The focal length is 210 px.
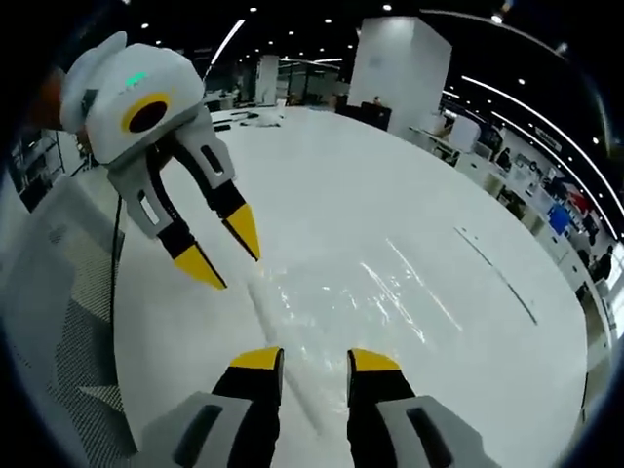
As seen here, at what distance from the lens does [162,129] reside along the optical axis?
0.283 ft

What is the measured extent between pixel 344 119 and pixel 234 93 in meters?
3.984

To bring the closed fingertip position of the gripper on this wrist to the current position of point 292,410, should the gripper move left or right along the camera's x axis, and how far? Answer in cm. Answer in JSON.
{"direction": "left", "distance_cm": 2.8}

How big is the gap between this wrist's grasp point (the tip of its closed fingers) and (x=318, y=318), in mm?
65

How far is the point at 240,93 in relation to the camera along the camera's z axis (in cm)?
377.6

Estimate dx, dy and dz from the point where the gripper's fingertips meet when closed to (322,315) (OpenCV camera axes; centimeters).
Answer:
(-0.2, 1.0, 6.7)

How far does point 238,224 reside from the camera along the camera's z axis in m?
0.148

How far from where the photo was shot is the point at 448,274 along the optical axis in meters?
0.258

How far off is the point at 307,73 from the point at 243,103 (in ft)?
5.864

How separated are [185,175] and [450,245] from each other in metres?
0.554

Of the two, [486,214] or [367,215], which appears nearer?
[367,215]

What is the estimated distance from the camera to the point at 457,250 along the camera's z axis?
1.001 ft

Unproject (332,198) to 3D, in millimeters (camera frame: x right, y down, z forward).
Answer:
(35, -89, 353)

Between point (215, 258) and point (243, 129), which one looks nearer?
point (215, 258)

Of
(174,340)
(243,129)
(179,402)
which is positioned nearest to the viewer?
(179,402)

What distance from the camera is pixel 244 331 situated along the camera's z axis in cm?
17.1

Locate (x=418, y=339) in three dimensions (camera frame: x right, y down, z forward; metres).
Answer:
(0.112, 0.096, 0.182)

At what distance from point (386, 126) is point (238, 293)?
8.071 ft

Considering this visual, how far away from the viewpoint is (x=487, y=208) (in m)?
0.512

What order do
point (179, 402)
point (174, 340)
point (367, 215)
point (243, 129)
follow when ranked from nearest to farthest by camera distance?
point (179, 402) < point (174, 340) < point (367, 215) < point (243, 129)

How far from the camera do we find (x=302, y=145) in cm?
56.6

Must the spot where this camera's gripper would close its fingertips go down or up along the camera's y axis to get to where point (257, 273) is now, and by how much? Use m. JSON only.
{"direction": "up", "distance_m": 0.028}

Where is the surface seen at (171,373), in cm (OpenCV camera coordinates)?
(-12.5, 11.0, 12.4)

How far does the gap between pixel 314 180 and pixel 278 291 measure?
0.262 m

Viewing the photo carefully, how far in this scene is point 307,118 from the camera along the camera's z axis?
39.12 inches

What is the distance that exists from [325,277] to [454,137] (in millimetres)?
2254

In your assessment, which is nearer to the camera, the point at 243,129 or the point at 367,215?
the point at 367,215
